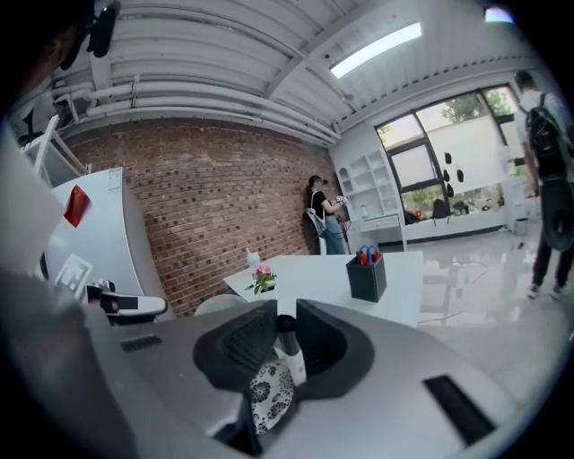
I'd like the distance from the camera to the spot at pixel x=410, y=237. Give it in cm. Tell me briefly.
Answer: 210.4 centimetres.
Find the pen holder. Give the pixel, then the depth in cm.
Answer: x=365, y=279, 34.0 centimetres
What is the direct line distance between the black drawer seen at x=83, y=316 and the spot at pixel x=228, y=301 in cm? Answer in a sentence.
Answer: I can't see the black drawer here.
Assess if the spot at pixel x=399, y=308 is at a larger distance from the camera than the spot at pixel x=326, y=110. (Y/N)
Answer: N
